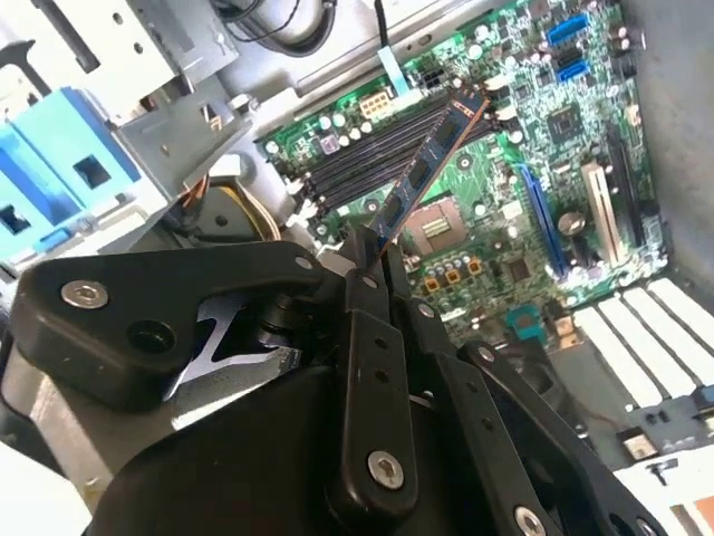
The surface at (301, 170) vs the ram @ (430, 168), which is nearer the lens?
The ram @ (430, 168)
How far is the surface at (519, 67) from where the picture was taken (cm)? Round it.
~29 cm
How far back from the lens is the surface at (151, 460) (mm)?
~56 mm
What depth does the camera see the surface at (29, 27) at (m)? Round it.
~0.15 m
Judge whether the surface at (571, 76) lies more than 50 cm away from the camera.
Nope
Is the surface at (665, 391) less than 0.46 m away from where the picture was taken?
Yep
